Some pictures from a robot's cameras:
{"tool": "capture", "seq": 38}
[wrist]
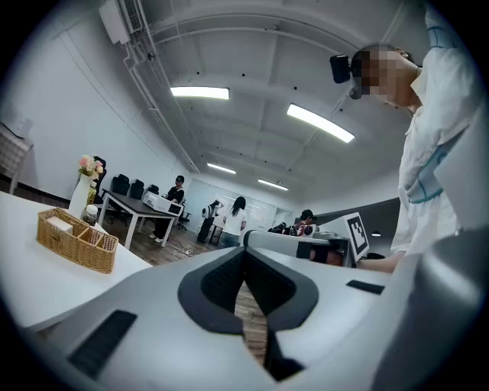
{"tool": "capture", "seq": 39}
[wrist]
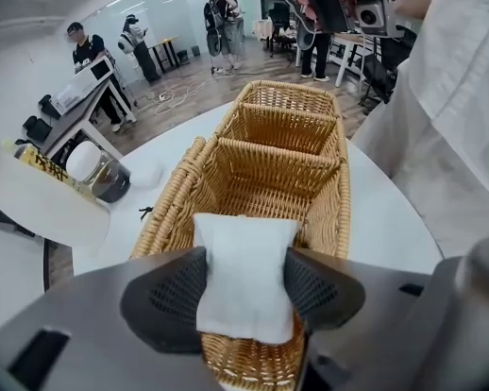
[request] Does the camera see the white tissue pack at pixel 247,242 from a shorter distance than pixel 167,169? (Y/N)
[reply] Y
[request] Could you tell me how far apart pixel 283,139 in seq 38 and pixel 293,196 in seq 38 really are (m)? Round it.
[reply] 3.1 m
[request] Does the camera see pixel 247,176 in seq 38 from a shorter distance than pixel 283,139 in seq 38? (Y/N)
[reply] N
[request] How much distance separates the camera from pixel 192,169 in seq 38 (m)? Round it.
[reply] 4.9 m
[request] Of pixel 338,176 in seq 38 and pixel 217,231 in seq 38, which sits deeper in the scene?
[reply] pixel 217,231 in seq 38
